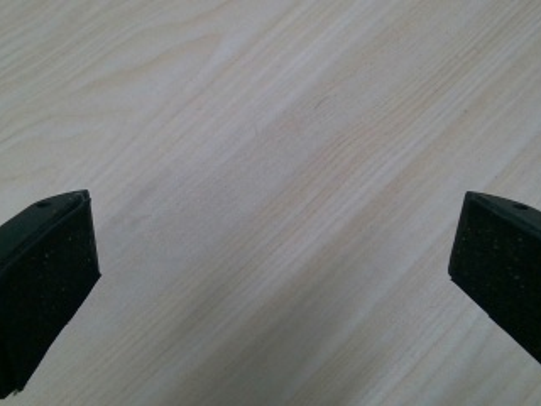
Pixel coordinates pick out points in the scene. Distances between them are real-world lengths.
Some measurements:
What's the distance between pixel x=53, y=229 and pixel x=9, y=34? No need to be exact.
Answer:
About 15 centimeters
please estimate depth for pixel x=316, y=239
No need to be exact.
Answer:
About 14 centimeters
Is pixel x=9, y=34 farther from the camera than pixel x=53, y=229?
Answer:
Yes
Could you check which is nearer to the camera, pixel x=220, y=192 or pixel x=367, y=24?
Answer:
Pixel x=220, y=192
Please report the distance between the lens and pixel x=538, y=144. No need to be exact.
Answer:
About 16 centimeters
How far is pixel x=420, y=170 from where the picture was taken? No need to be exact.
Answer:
About 16 centimeters
